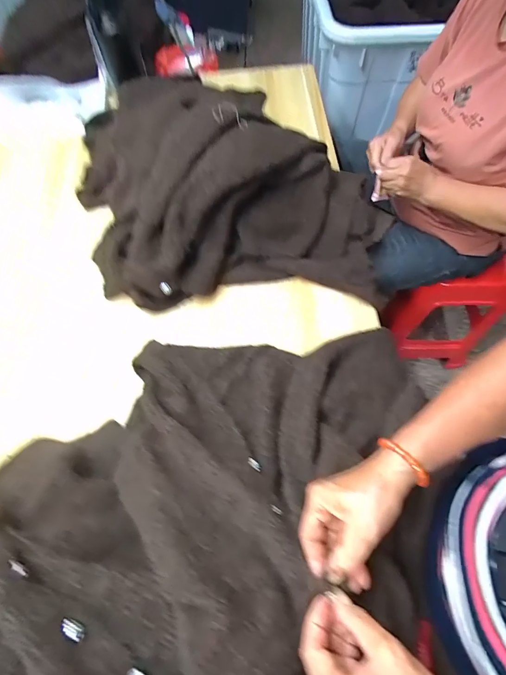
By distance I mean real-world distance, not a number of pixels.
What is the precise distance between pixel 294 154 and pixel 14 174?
2.297 feet

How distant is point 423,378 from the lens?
1.300 m

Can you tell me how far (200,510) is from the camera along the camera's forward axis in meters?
0.381

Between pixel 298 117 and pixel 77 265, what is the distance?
27.90 inches

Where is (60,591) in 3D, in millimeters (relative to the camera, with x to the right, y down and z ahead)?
(-171, 225, 302)

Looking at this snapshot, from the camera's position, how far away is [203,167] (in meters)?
0.549

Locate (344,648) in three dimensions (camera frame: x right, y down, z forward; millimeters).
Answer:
(82, 278, 305)

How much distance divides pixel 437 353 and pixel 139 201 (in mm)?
1081

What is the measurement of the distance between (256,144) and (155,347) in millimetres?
374

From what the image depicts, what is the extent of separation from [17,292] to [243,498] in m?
0.889

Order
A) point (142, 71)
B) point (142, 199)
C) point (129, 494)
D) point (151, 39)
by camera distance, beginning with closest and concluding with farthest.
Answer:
point (129, 494), point (142, 199), point (142, 71), point (151, 39)

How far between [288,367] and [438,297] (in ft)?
2.005

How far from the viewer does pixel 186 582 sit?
303mm

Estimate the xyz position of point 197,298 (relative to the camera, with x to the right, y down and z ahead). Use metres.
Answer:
(-0.105, -0.074, 0.648)

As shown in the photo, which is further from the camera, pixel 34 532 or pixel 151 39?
pixel 151 39

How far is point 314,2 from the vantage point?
0.921 metres

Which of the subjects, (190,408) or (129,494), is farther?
(190,408)

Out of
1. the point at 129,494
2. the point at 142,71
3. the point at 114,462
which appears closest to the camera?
the point at 129,494

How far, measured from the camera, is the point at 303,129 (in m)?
0.915

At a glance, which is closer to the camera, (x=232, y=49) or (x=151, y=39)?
(x=151, y=39)

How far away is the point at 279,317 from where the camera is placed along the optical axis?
2.263 feet

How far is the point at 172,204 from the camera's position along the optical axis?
560mm

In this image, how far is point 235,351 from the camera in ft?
1.877
